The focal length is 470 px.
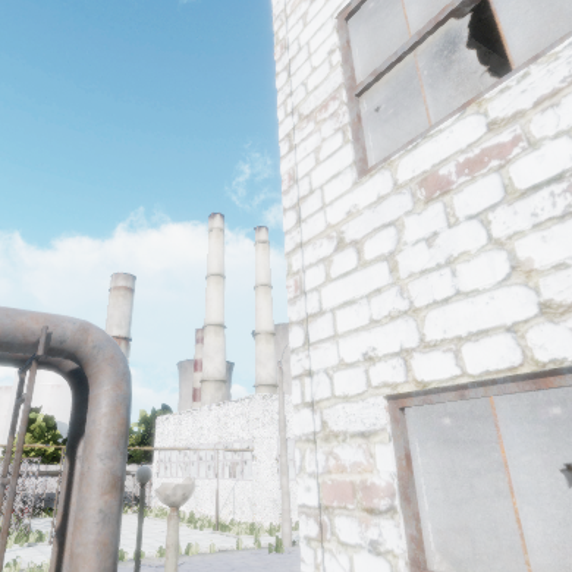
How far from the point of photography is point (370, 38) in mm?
7010

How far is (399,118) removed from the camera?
22.1 feet

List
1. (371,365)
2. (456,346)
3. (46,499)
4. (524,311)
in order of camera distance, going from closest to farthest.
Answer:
1. (524,311)
2. (456,346)
3. (371,365)
4. (46,499)

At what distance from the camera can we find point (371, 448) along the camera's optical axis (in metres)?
3.65

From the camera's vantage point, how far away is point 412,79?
24.1 feet

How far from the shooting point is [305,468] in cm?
419

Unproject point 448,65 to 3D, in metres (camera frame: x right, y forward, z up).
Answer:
(2.79, 8.29, 3.89)

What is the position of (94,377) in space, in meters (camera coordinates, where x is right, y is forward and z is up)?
(-2.65, 6.30, -1.24)

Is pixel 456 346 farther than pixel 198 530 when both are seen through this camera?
No

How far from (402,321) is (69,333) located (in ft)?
14.9

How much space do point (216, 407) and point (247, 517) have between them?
325 inches

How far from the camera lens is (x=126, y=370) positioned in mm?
6523

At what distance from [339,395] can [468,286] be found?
4.62 ft

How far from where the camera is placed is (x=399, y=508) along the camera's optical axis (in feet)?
11.2

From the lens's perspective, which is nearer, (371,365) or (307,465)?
(371,365)

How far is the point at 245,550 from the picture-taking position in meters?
22.6

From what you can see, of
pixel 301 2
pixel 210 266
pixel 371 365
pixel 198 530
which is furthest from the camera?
pixel 210 266

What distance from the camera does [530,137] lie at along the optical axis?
3.03 metres

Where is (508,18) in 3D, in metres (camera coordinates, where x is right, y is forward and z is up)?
(4.11, 8.93, 5.05)

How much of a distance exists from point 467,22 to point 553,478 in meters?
7.74

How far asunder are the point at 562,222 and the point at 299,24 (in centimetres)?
423

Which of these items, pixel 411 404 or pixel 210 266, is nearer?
pixel 411 404

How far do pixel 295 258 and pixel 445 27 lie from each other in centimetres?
242
